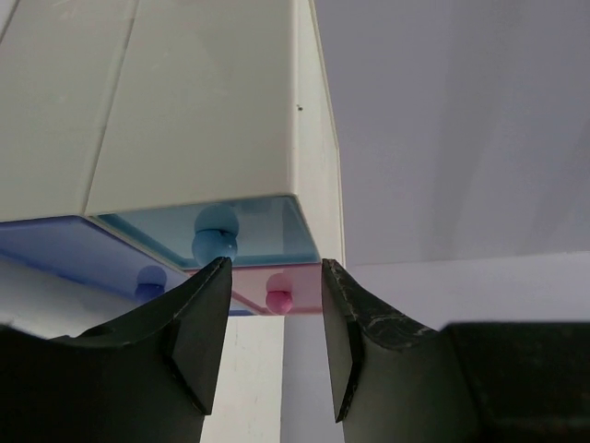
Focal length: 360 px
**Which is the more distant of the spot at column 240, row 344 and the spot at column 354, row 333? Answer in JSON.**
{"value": "spot at column 240, row 344"}

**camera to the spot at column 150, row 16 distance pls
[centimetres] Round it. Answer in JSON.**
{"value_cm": 18}

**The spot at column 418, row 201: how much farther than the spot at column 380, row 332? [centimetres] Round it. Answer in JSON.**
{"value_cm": 57}

